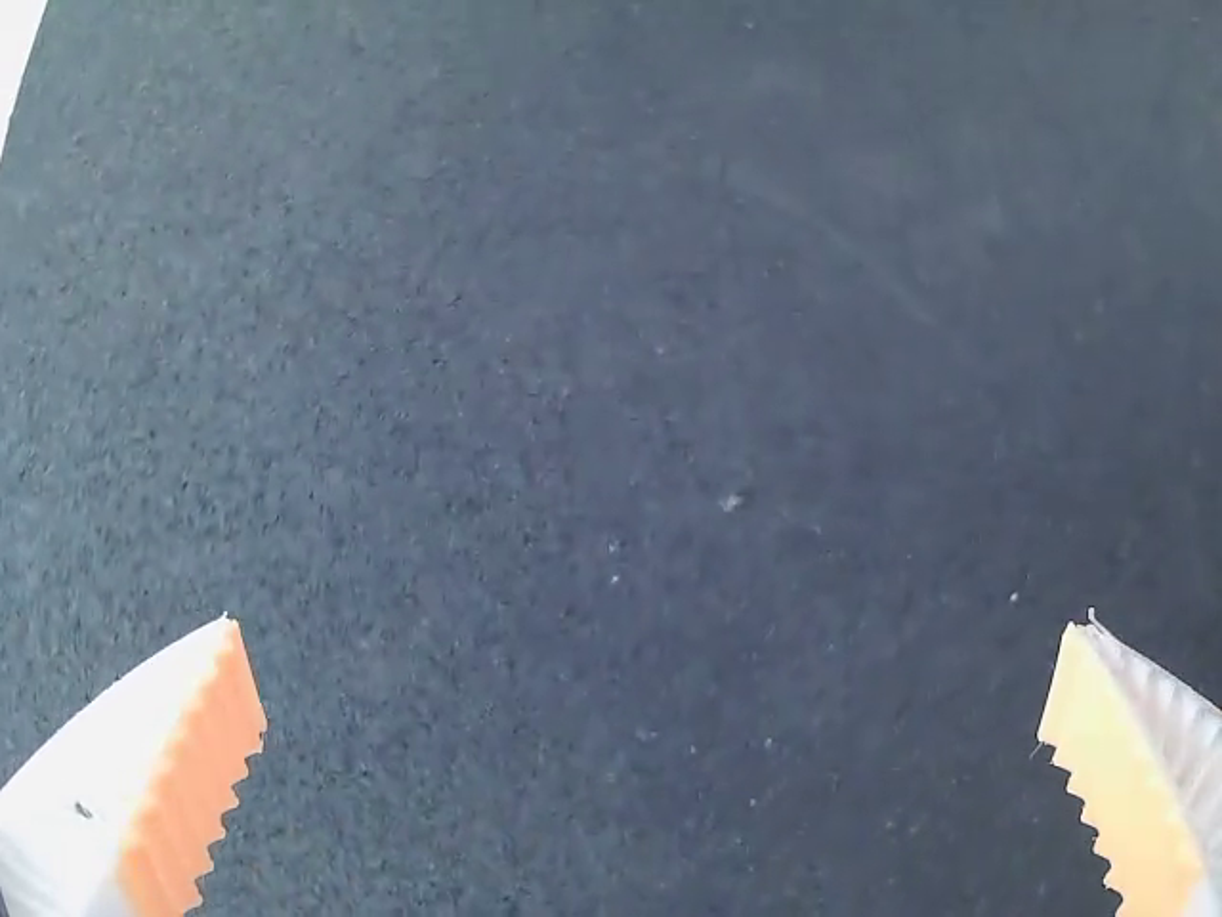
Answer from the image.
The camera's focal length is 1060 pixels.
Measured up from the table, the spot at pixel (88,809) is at 186 millimetres.
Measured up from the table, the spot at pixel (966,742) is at 0 millimetres.
